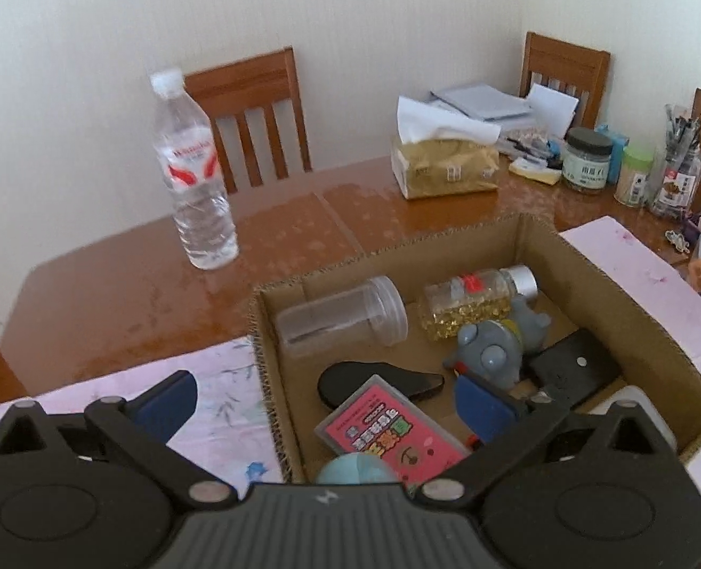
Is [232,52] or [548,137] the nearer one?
[548,137]

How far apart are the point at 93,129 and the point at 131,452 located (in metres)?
1.206

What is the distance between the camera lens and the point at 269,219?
496mm

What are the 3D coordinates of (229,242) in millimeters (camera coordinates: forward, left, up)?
(426, 134, 47)

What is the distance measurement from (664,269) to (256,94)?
1040 millimetres

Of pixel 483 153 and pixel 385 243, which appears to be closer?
pixel 385 243

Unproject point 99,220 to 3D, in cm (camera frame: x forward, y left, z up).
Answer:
(107.4, 79.6, 20.4)

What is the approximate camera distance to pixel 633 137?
37.29 inches

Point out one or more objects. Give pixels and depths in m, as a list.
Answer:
- pink floral tablecloth [219, 392]: 0.296 m

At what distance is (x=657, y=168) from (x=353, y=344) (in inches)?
18.91

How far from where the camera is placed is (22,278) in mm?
1045

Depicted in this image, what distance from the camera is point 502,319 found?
0.273m

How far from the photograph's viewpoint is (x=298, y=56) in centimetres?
104.2

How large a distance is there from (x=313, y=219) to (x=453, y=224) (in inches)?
6.71

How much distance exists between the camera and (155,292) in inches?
15.97

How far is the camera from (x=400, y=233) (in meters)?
0.446

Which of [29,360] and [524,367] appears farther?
[29,360]

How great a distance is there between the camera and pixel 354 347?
295 millimetres
